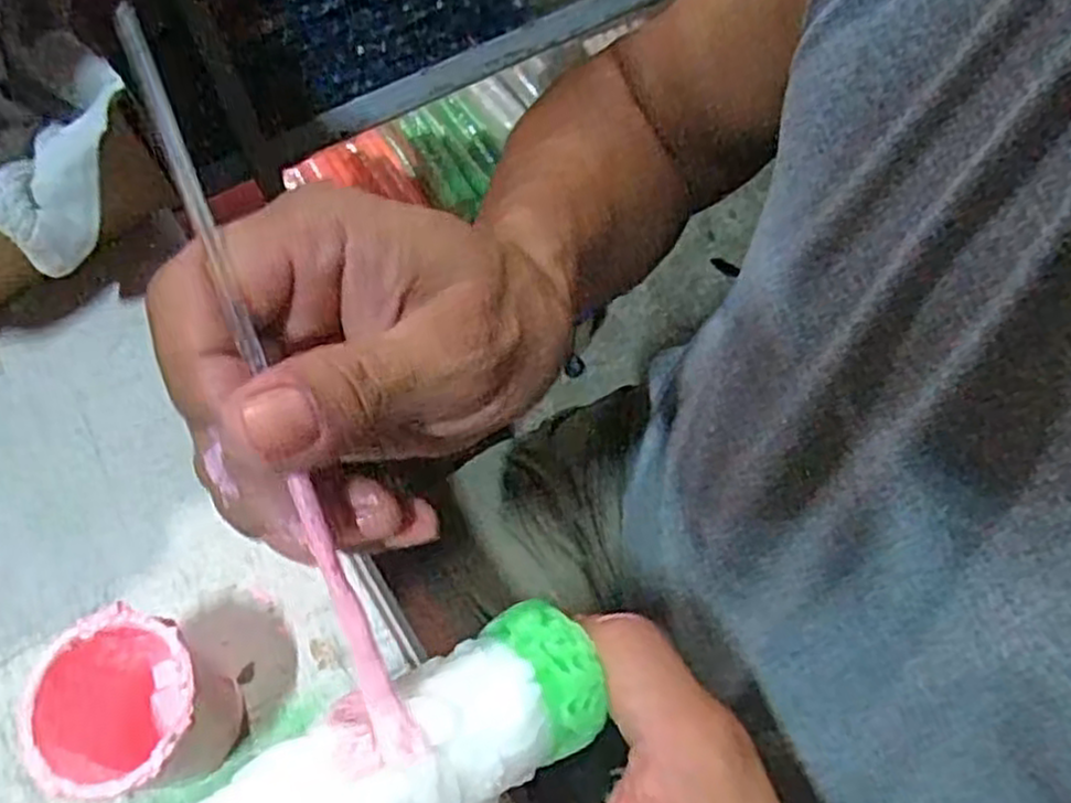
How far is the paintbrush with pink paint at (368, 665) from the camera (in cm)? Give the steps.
Opposite edges: (116, 23), (405, 763)
Actual size: about 17.8 cm
Size in the image = sqrt((405 - 116)^2 + (763 - 23)^2) = 794 px
Focal length: about 830 px
Distance from the camera = focal length * actual size / size in the image = 830 * 17.8 / 794 = 18.6 cm
